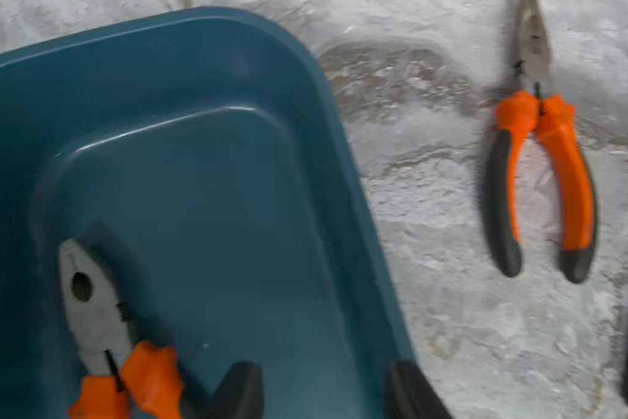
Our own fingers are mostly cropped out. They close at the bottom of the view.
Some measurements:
The side of the gripper that the orange-handled combination pliers at (148, 379) is on is the left.
Along where the gripper points, the separation between its tips and the orange-handled combination pliers at (148, 379) is 5 cm.
